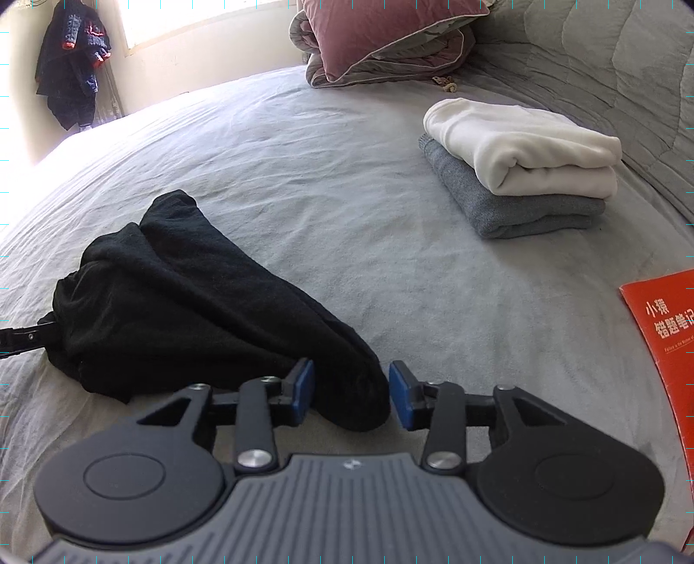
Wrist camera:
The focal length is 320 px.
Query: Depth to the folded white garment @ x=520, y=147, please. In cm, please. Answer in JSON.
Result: {"estimate_cm": 21.2}
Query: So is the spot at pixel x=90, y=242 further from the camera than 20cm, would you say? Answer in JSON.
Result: {"estimate": true}
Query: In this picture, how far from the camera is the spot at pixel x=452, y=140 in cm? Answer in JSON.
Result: {"estimate_cm": 27.1}
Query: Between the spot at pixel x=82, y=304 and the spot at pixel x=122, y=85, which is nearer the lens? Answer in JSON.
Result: {"estimate": "spot at pixel x=82, y=304"}
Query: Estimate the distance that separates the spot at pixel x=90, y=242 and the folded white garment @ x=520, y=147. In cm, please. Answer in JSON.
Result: {"estimate_cm": 52.8}
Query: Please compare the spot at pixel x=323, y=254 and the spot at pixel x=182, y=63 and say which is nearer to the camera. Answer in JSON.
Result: {"estimate": "spot at pixel x=323, y=254"}
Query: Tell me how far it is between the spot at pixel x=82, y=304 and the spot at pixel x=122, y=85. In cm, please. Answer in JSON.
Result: {"estimate_cm": 284.0}
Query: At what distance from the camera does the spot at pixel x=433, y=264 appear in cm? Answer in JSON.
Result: {"estimate_cm": 25.1}
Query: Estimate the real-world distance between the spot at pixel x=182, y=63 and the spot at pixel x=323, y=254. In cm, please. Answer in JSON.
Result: {"estimate_cm": 261.5}
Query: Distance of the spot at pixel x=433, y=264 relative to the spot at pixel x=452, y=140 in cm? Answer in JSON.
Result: {"estimate_cm": 12.6}
